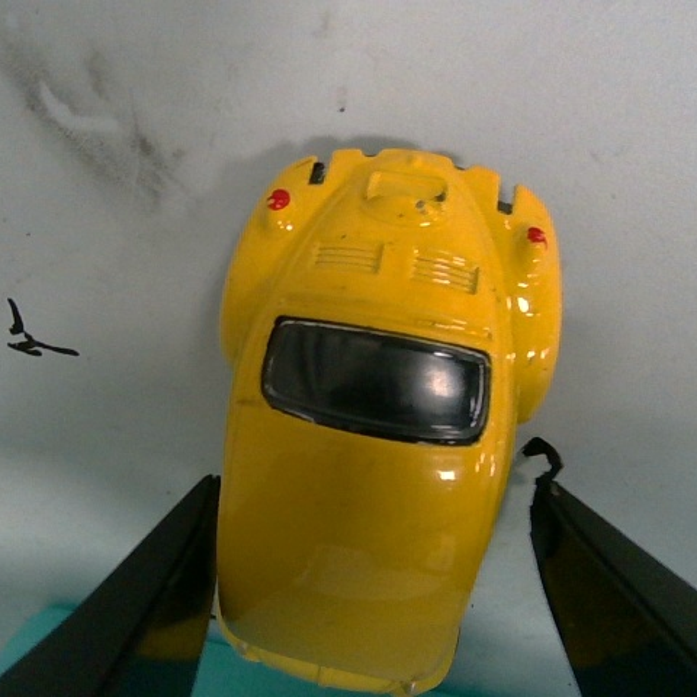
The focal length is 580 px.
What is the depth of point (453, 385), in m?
0.068
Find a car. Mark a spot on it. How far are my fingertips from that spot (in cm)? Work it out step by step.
Where the fingertips would meet: pixel (363, 479), depth: about 10.2 cm
Car: pixel (392, 308), depth: about 6.8 cm
Forward = object depth - fingertip depth = 6.8 - 10.2 = -3.4 cm
Right of the fingertips: about 0.0 cm
Down from the fingertips: about -2.7 cm
Straight-line distance = sqrt(forward^2 + right^2 + down^2) = sqrt((-3.4)^2 + 0.0^2 + (-2.7)^2) = 4.3 cm
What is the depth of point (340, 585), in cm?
7.6
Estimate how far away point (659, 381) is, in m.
0.098
